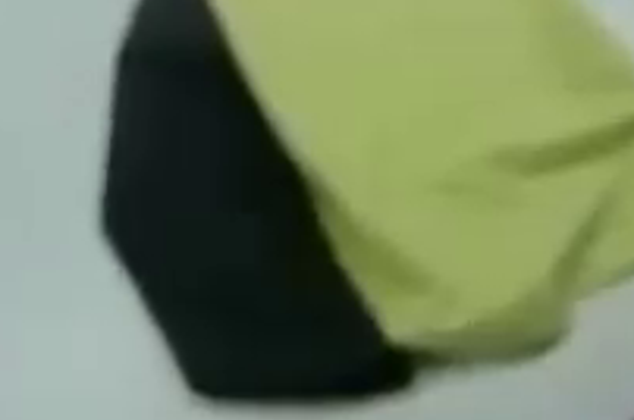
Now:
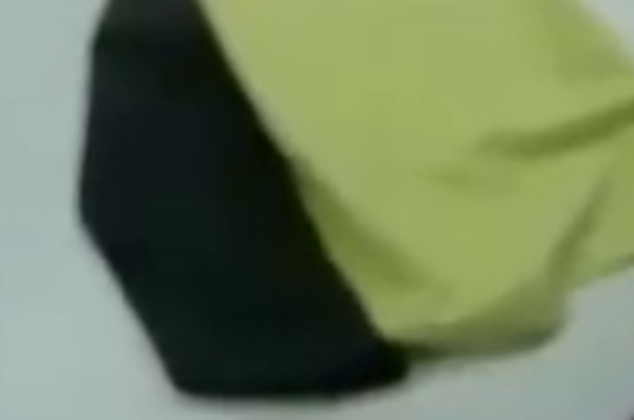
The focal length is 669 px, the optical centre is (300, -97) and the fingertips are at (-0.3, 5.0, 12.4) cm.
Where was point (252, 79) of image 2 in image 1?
[268, 95]
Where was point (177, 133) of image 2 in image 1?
[196, 148]
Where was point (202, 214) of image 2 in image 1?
[219, 226]
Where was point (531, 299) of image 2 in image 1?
[536, 307]
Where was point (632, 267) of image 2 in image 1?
out of view
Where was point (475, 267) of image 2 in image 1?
[481, 276]
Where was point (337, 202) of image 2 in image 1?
[348, 213]
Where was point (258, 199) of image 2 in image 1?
[273, 210]
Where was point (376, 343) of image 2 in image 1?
[384, 349]
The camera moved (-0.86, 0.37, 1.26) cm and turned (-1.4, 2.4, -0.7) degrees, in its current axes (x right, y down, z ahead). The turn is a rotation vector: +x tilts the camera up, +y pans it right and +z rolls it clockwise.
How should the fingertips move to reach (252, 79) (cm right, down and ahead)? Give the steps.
Same point in image 1: (268, 95)
Lens distortion: small
Without the rotation = (268, 95) rotated by (1.4, -2.4, 0.7) degrees = (238, 77)
Parallax in x = 238 − 252 = -14 px
Pixels from centre = 238 − 300 = -62 px
Depth = (focal length × move right − pixels from centre × move ahead) / parallax = (669 × (-0.86) − (-62) × 1.26) / (-14) = (-575.34 − (-78.12)) / (-14) = -497.22 / (-14) = 35.5 cm
Right of the camera ≈ -2.6 cm
Down from the camera ≈ 9.6 cm
From the fingertips = (right, down, depth) − fingertips = (-2.6, 9.6, 35.5) − (-0.3, 5.0, 12.4) = (-2.3, 4.6, 23.1) cm
Would closing now pinch that exact spot? no
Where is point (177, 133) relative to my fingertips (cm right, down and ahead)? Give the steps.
Same point in image 1: (196, 148)
Lens distortion: too large to triangulate
Depth ≈ 34.5 cm
Right of the camera ≈ -6.7 cm
Down from the camera ≈ 12.6 cm
From the fingertips = (right, down, depth) − fingertips = (-6.7, 12.6, 34.5) − (-0.3, 5.0, 12.4) = (-6.4, 7.6, 22.1) cm
Would closing now pinch that exact spot? no
